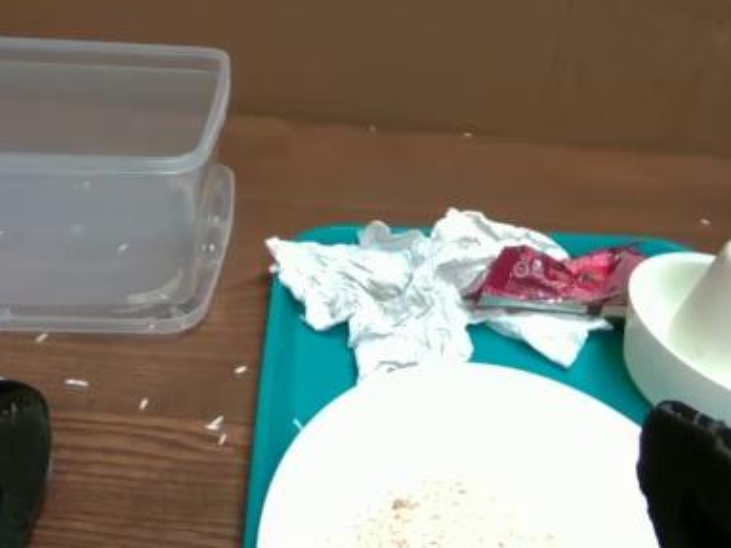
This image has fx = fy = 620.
(1) Which side of the image centre is crowded by the red wrapper, left or right?
Solution: Right.
(2) If the robot turns its camera a little to the left, does the red wrapper move toward the middle of the view?
Solution: No.
